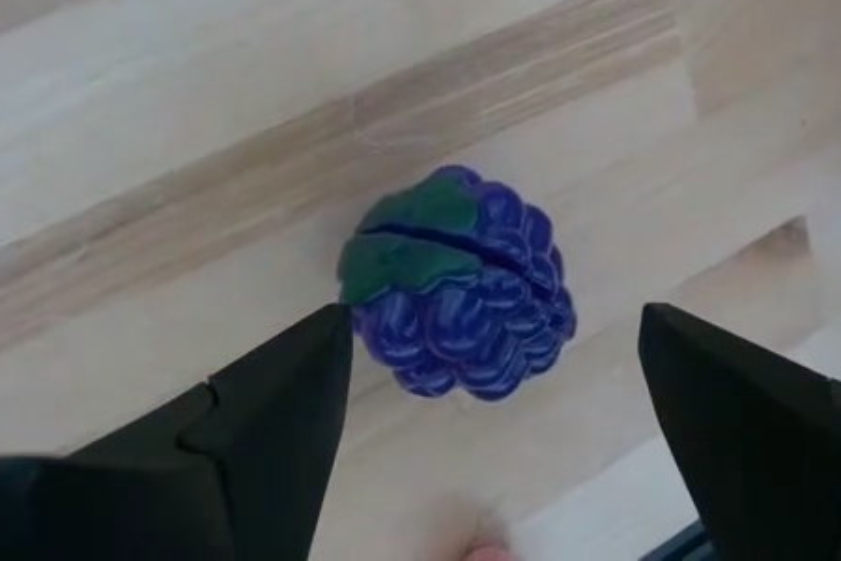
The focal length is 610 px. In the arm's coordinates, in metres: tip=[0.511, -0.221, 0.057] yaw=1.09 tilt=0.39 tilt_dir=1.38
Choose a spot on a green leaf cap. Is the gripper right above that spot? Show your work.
Green leaf cap: at (400, 262)
Spot straight below the gripper: (479, 315)
Gap right in the picture ~ -0.012 m
Gap up in the picture ~ 0.008 m
Picture right, in the arm's axes = (cos(yaw), sin(yaw)) = (cos(1.09), sin(1.09)) = (0.462, 0.887)
Picture up, in the arm's axes = (-sin(yaw), cos(yaw)) = (-0.887, 0.462)
Move = gap right * picture right + gap up * picture up = -0.012 * (0.462, 0.887) + 0.008 * (-0.887, 0.462) = (-0.013, -0.007) m
New position = tip + move = (0.511, -0.221) + (-0.013, -0.007) = (0.498, -0.228) m
Distance to move = sqrt((-0.013)**2 + (-0.007)**2) = 0.015 m
Lined up (within 0.02 m)? 0.015 < 0.02, so yes
